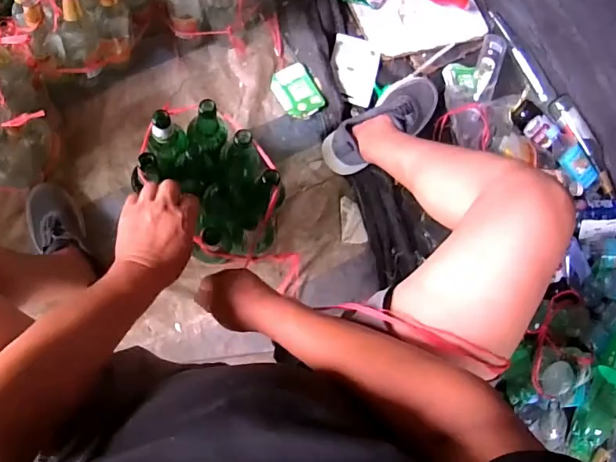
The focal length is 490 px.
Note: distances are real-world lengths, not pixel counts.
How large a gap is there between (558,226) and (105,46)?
2.671ft

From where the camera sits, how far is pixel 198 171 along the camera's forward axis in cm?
73.8

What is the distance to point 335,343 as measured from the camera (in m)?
0.463

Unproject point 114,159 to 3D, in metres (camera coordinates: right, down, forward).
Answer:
(-0.360, -0.137, 0.852)

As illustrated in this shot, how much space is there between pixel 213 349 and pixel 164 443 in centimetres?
58.8

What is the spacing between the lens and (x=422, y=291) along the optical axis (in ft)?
1.706

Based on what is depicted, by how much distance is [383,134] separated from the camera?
81.6 cm

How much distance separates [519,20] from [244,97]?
686mm

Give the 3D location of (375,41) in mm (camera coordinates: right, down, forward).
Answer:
(165, -406, 996)

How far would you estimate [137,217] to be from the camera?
526 mm

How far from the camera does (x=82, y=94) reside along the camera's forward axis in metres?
0.864

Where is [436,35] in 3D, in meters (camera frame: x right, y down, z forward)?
(0.314, -0.433, 1.016)

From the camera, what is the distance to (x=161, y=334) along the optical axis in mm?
844

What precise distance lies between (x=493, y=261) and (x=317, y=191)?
19.29 inches

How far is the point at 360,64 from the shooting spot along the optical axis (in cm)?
98.2

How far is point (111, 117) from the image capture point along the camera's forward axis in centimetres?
86.9

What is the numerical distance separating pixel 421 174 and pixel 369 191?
0.278 metres
